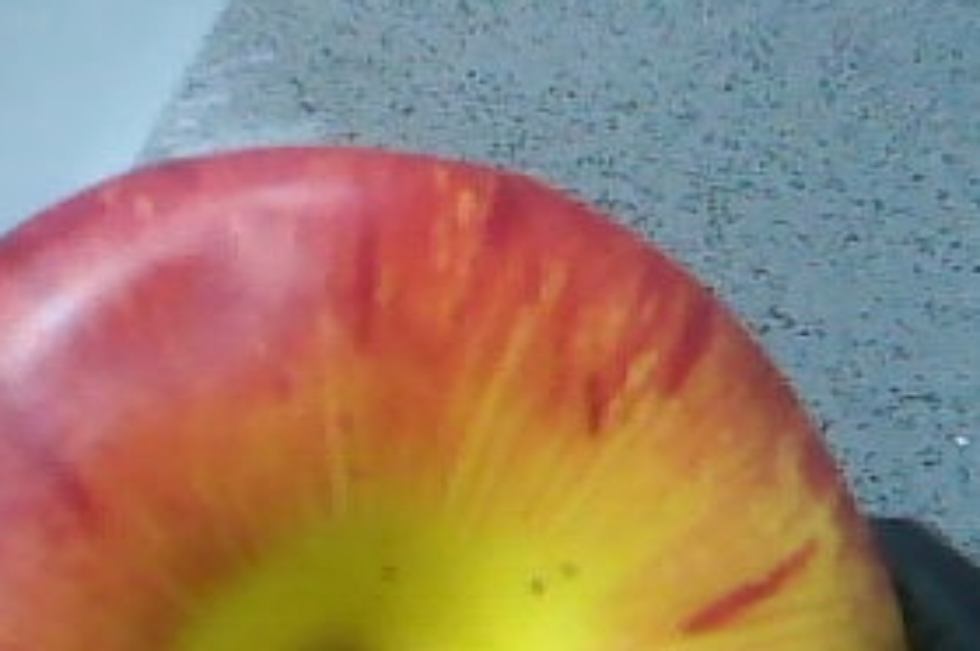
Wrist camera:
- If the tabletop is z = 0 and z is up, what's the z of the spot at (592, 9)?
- 0.0 centimeters
